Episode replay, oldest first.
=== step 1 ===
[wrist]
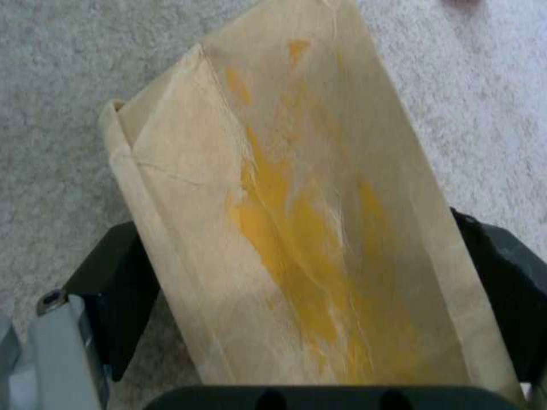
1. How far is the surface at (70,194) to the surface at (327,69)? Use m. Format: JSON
{"estimate_m": 0.103}
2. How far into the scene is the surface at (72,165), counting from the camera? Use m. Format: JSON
{"estimate_m": 0.106}
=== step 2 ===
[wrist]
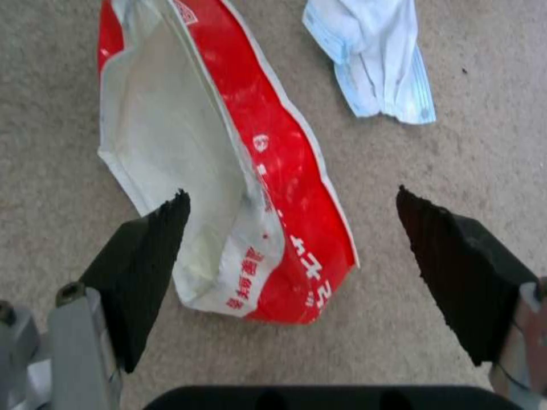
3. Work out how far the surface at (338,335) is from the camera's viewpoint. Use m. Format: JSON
{"estimate_m": 0.164}
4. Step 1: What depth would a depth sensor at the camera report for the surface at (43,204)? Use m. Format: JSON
{"estimate_m": 0.100}
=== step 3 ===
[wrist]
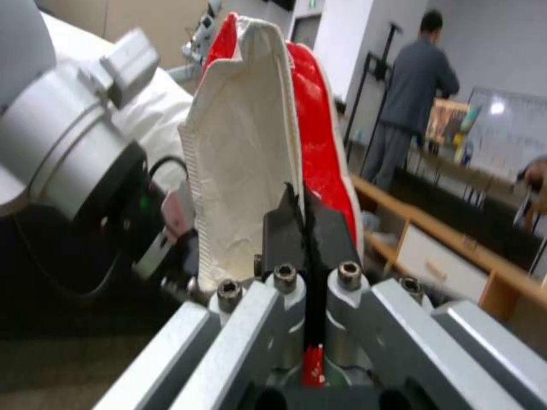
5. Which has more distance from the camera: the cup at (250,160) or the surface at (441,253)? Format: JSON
{"estimate": "surface at (441,253)"}
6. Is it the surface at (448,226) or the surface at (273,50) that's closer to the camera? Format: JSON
{"estimate": "surface at (273,50)"}
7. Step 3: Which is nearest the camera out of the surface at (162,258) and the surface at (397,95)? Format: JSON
{"estimate": "surface at (162,258)"}
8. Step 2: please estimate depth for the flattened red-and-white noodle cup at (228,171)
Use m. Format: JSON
{"estimate_m": 0.118}
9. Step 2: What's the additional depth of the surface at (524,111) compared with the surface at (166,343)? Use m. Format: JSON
{"estimate_m": 0.185}
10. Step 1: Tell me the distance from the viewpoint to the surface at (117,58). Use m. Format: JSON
{"estimate_m": 0.119}
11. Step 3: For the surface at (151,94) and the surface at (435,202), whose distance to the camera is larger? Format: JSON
{"estimate": "surface at (435,202)"}
